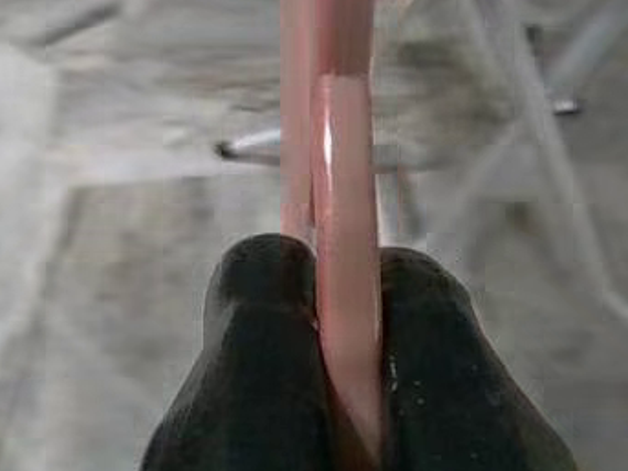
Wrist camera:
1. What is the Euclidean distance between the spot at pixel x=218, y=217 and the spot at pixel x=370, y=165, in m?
1.094 meters
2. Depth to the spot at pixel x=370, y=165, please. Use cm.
7.9 centimeters
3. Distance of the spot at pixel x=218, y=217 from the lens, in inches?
45.7 inches
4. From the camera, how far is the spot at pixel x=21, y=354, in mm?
984 millimeters
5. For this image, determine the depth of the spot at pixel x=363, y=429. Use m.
0.068 meters
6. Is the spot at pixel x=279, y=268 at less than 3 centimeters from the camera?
no
